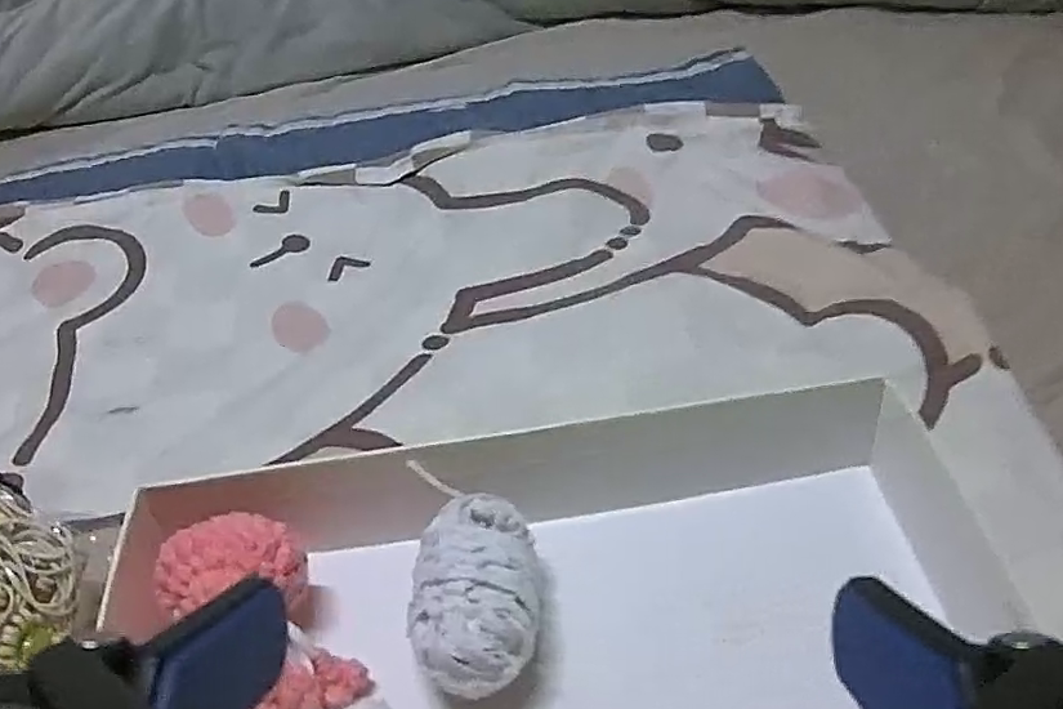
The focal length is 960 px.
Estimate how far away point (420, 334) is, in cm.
49.9
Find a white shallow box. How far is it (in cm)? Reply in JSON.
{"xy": [679, 705], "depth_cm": 33.0}
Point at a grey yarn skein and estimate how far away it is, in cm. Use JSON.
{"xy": [479, 583], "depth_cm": 32.8}
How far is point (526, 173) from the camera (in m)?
0.602
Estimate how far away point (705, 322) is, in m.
0.489
